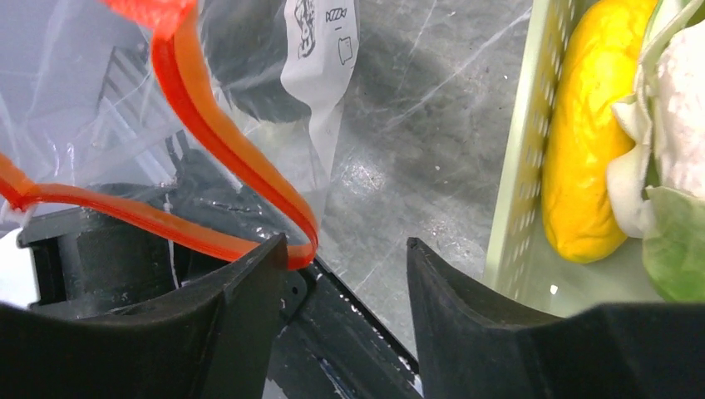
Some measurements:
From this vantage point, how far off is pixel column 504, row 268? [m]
Somewhere near 0.152 metres.

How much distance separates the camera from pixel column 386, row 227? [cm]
26.4 centimetres from the camera.

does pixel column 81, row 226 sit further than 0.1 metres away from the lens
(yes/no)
yes

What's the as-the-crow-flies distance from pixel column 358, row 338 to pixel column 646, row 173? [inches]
Somewhere around 8.7 inches.

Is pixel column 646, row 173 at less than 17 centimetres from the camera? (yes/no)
yes

